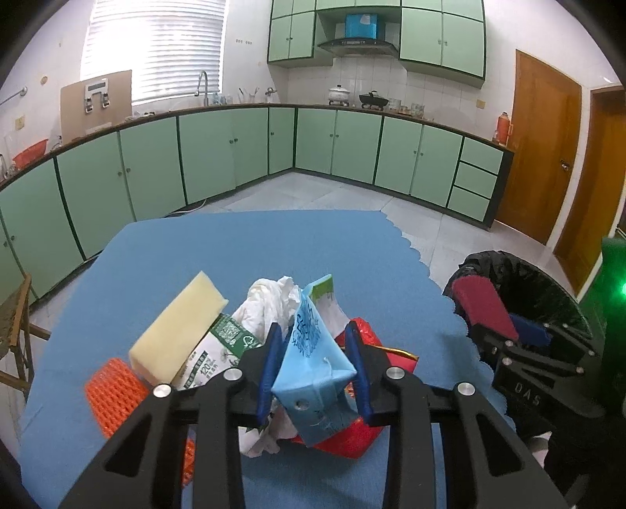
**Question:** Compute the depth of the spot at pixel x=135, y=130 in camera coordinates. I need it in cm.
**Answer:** Roughly 95 cm.

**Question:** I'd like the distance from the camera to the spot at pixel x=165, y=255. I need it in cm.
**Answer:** Roughly 32 cm.

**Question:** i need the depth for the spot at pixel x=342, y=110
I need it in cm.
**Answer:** Roughly 186 cm.

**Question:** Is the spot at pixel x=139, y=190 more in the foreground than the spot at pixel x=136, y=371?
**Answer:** No.

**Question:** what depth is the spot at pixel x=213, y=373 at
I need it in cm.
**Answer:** Roughly 13 cm.

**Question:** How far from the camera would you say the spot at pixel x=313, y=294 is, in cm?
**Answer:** Roughly 16 cm.

